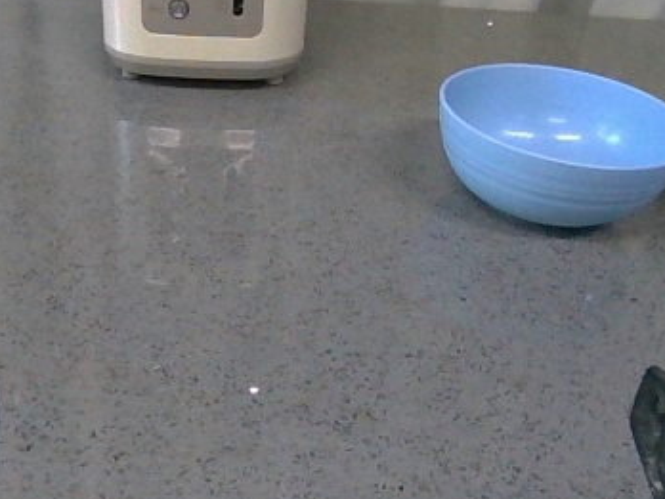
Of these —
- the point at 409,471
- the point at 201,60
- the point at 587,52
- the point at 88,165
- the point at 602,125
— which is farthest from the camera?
the point at 587,52

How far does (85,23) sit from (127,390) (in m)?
0.471

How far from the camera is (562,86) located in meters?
0.482

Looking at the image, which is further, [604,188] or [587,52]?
[587,52]

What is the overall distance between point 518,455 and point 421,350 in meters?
0.062

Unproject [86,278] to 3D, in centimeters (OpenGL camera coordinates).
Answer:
(-11.6, -1.4, -35.1)

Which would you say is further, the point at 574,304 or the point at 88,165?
the point at 88,165

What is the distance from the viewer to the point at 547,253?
413 millimetres

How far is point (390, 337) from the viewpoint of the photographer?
13.43 inches

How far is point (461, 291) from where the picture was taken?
376 mm

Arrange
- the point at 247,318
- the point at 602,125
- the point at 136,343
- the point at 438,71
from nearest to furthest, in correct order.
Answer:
1. the point at 136,343
2. the point at 247,318
3. the point at 602,125
4. the point at 438,71

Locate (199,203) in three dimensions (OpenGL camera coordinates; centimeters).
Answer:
(-7.4, 2.6, -42.0)

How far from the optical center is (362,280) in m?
0.375

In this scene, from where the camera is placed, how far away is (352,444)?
287 millimetres

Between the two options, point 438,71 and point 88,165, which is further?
point 438,71

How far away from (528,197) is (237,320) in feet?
0.531

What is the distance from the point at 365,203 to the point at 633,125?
0.162 meters

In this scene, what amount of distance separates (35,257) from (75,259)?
20 mm

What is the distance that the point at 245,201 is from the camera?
0.427 metres

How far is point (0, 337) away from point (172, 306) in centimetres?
7.6

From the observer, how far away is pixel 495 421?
30.7 cm

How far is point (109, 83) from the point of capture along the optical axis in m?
0.551

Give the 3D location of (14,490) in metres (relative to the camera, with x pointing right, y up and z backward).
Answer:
(-0.108, -0.082, -0.249)
